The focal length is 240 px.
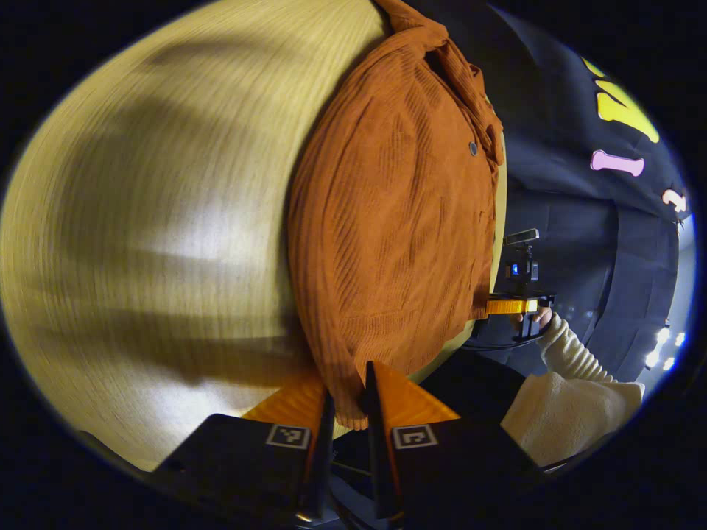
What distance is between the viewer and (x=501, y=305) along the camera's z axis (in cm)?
39.7

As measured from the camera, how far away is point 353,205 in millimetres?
114

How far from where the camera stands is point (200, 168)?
6.9 cm

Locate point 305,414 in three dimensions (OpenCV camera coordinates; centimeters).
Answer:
(-2.0, 7.1, 7.9)

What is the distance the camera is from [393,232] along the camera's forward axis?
0.15 m

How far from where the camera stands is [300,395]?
93 mm

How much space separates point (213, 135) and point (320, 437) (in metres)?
0.14

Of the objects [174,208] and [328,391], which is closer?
[174,208]

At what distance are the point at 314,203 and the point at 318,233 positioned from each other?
15 millimetres

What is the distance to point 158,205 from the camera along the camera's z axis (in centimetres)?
6.1

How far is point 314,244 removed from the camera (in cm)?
10.3

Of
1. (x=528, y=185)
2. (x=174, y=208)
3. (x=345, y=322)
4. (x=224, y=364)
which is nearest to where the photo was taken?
(x=174, y=208)

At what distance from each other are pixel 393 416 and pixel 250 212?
114mm

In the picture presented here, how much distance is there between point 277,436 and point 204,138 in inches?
5.13

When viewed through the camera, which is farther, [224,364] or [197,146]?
[224,364]

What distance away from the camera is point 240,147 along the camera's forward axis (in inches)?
3.08

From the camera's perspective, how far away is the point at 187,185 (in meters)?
0.07

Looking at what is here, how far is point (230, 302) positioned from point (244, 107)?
0.10 meters

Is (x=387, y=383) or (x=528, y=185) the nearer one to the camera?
(x=387, y=383)

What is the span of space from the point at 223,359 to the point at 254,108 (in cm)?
13.3

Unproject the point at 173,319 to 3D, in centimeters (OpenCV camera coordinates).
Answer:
(-7.3, 2.5, 7.3)

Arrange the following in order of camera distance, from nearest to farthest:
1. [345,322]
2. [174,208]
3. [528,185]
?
1. [174,208]
2. [345,322]
3. [528,185]

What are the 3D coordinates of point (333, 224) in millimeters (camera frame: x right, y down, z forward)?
(-10, -22, 112)
